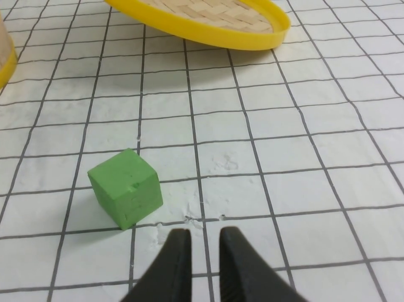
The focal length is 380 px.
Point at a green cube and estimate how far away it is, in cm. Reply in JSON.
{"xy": [124, 188], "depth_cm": 22.9}
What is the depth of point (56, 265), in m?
0.23
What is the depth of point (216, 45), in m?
0.33
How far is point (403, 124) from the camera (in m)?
0.30
